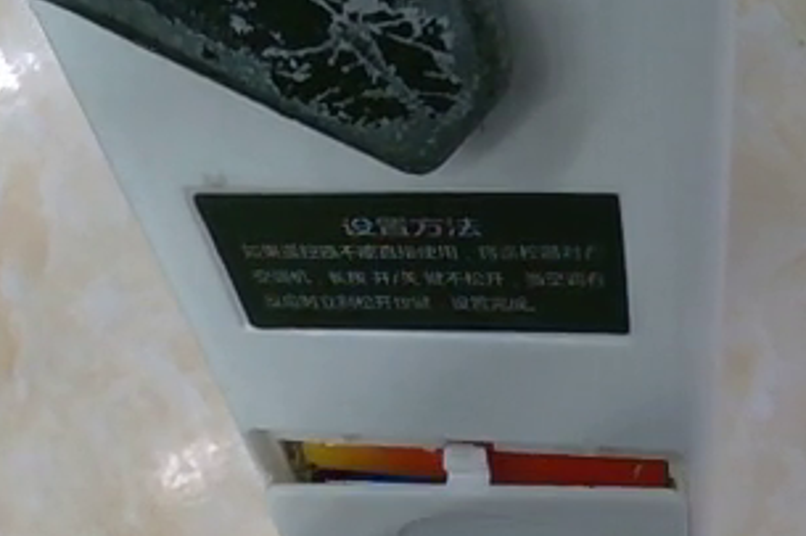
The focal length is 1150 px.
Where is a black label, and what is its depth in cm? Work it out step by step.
Pixel: (368, 262)
Edges: (222, 258), (621, 264)
Size in pixels = √((621 − 222)² + (264 − 258)²) = 399 px
True size ≈ 3.6 cm
Depth = focal length × true size / size in pixels = 1150 × 3.6 / 399 = 10.4 cm
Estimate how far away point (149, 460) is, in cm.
27.3
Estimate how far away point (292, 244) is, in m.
0.101
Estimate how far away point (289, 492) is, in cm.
13.0
